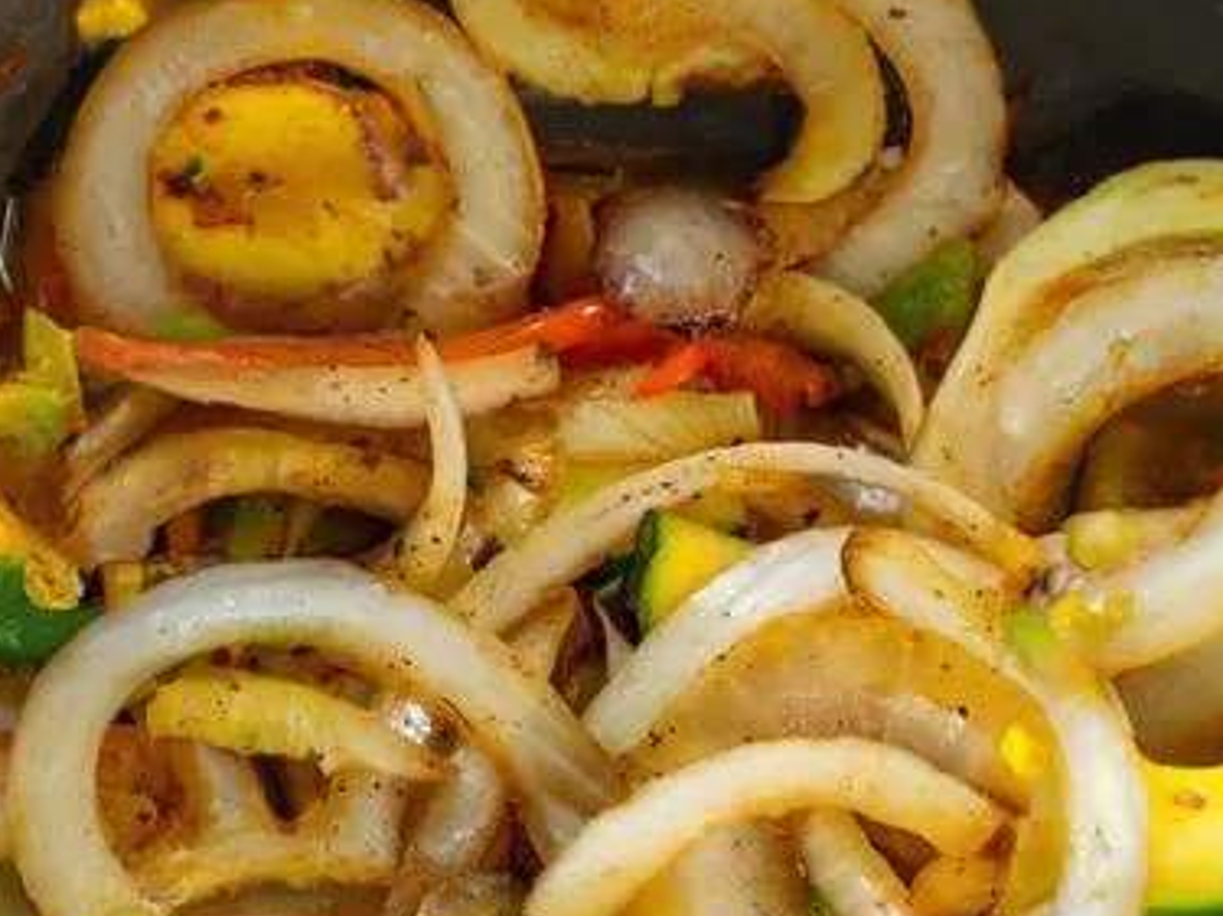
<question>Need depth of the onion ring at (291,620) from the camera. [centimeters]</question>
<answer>53.3 cm</answer>
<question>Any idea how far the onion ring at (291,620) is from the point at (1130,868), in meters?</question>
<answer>0.109 m</answer>
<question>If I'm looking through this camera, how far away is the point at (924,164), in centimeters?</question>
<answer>57.3 cm</answer>
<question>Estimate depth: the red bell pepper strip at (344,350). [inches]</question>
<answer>21.8 in</answer>
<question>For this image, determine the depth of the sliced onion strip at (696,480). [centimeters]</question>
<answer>54.4 cm</answer>
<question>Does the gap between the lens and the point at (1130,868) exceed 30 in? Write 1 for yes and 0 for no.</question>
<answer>0</answer>
